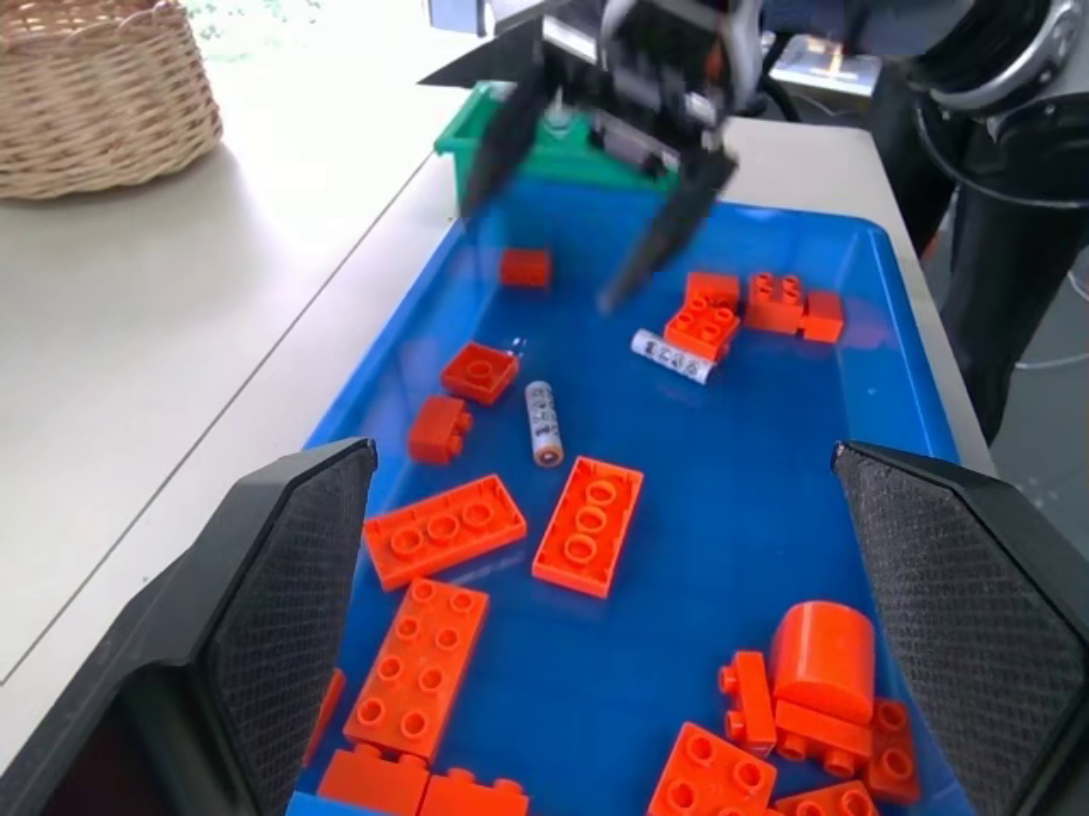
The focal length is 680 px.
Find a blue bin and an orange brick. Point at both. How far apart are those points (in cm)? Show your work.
Blue bin: at (581, 689), depth ≈ 22.8 cm
Orange brick: at (414, 680), depth ≈ 22.0 cm
Offset in the image plane ≈ 5.5 cm
Depth offset = 22.8 - 22.0 = 0.8 cm
Straight-line distance = √(offset in the image plane² + depth offset²) = √(5.5² + 0.8²) = 5.6 cm
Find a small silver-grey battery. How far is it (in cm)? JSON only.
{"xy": [538, 391], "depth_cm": 31.6}
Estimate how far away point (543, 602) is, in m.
0.251
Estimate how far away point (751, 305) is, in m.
0.367
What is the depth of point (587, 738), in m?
0.216
